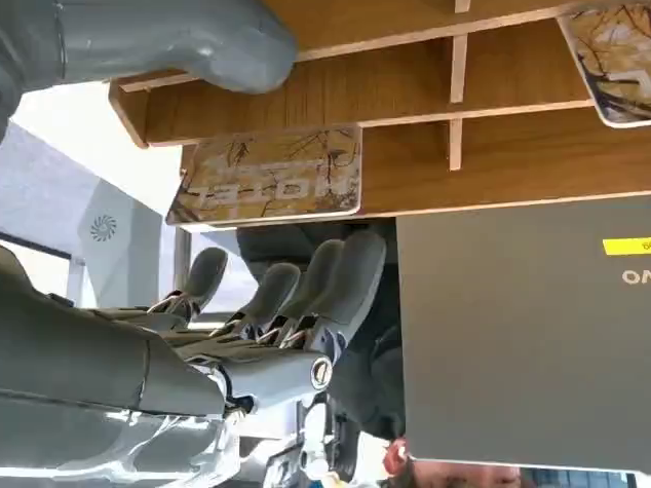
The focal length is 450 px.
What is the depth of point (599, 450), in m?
0.27
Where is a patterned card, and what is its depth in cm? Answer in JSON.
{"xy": [264, 177], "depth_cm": 13.1}
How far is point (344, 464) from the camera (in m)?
1.78
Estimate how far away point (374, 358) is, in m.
0.58
